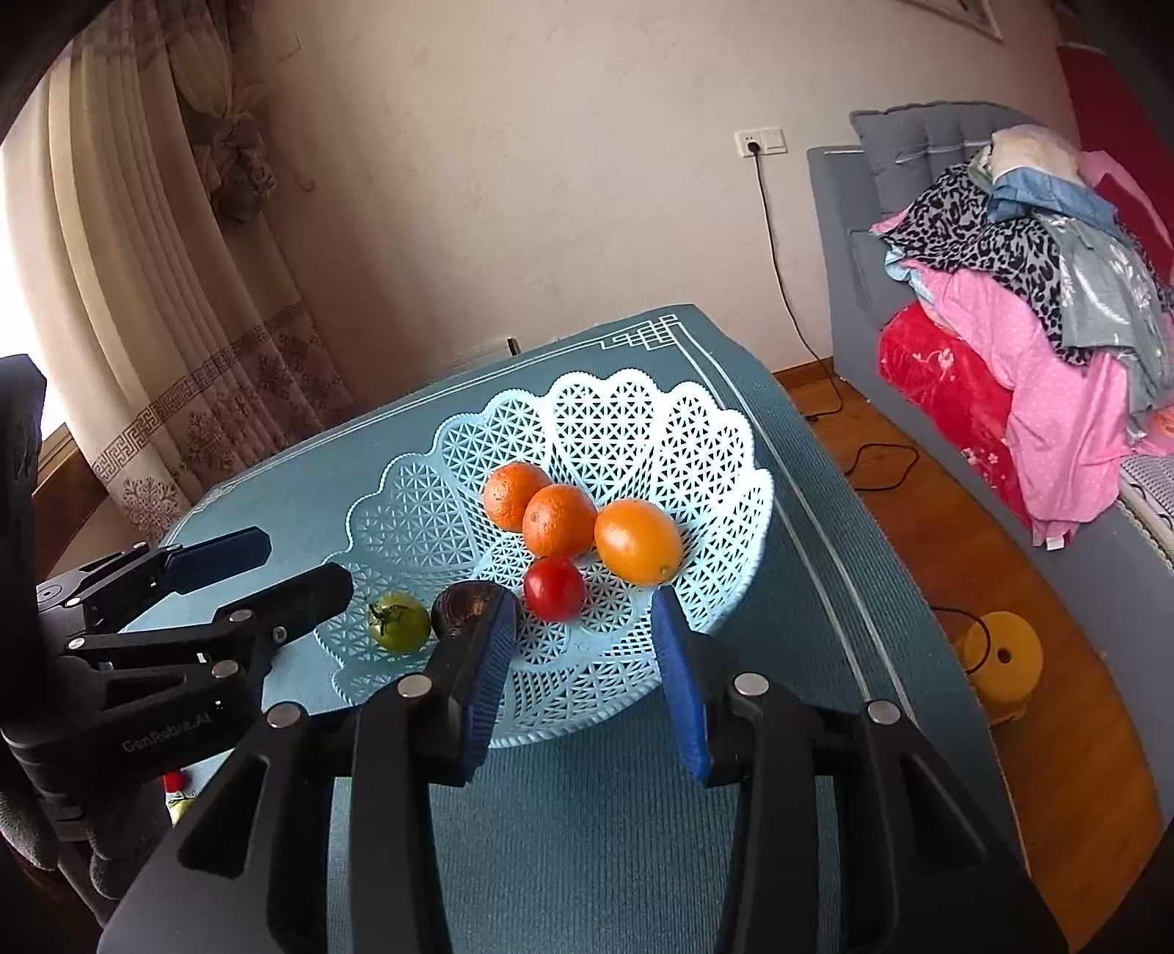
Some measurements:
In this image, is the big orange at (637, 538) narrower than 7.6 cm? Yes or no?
Yes.
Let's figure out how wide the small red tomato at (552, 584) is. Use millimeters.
27
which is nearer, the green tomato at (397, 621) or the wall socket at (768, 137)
green tomato
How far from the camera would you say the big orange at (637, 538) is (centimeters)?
19.1
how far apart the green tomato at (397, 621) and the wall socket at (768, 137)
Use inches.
62.7
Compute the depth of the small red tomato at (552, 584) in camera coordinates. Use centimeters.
19.2
